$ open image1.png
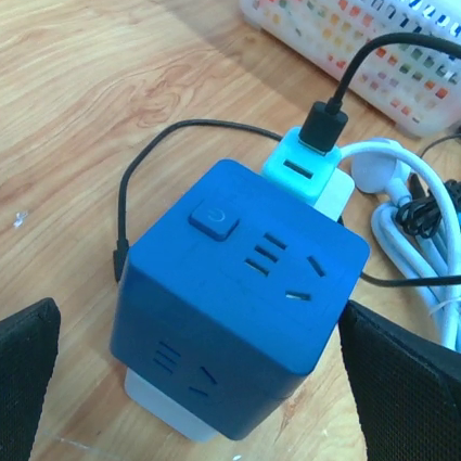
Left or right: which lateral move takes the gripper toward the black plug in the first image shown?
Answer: Right.
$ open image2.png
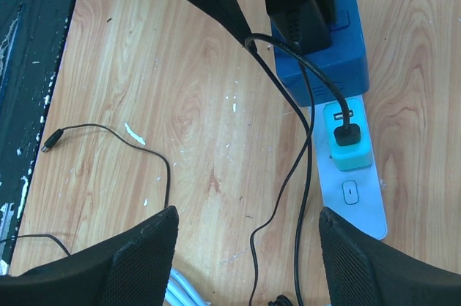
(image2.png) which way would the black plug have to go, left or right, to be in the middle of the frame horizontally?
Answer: Right.
